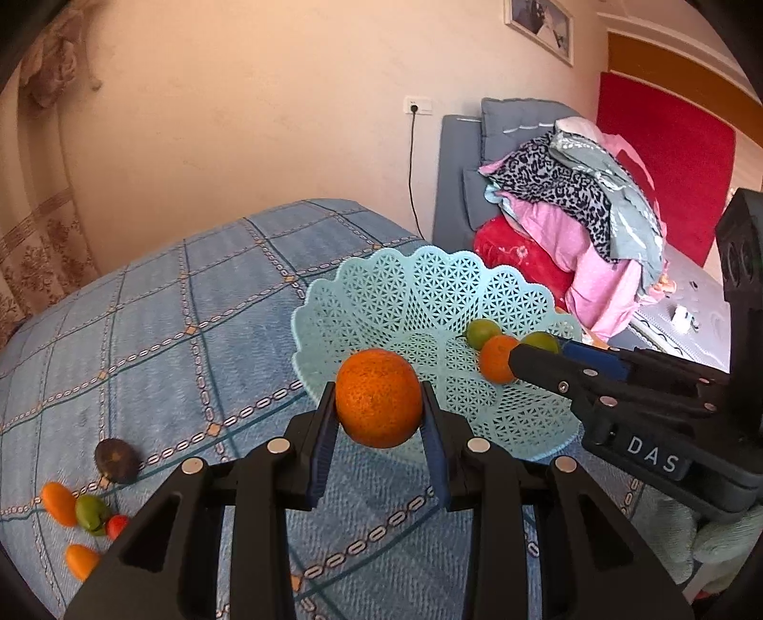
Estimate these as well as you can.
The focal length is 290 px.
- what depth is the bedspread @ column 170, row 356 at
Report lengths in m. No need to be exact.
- approx. 0.24 m
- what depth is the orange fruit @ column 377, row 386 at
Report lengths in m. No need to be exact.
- approx. 0.10 m
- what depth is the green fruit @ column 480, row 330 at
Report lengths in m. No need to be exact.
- approx. 0.23 m
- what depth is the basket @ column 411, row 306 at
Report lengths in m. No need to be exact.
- approx. 0.27 m
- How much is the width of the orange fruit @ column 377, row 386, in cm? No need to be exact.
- approx. 3 cm
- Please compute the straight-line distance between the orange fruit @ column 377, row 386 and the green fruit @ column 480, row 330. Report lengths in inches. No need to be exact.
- approx. 6 in
